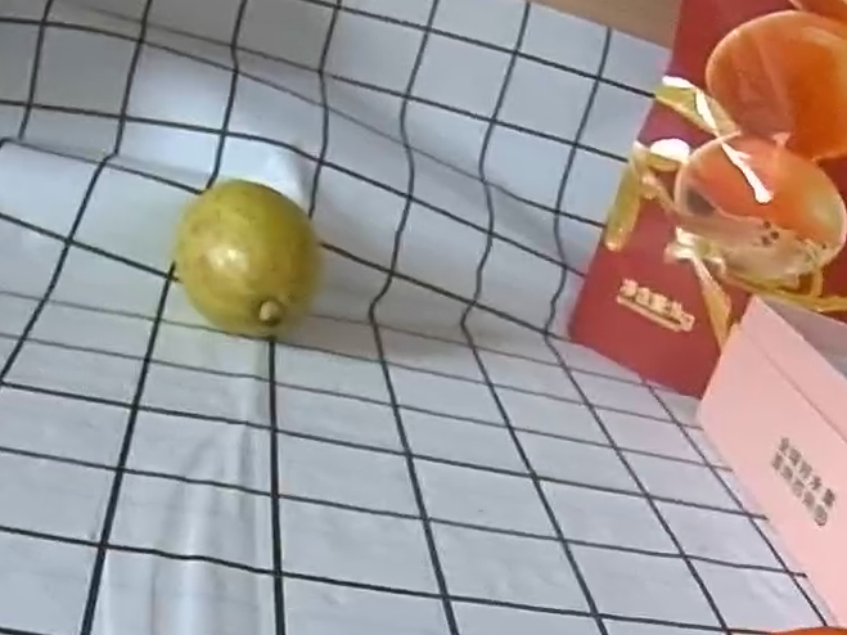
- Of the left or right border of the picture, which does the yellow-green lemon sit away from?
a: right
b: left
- a
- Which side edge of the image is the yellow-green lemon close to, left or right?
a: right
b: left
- b
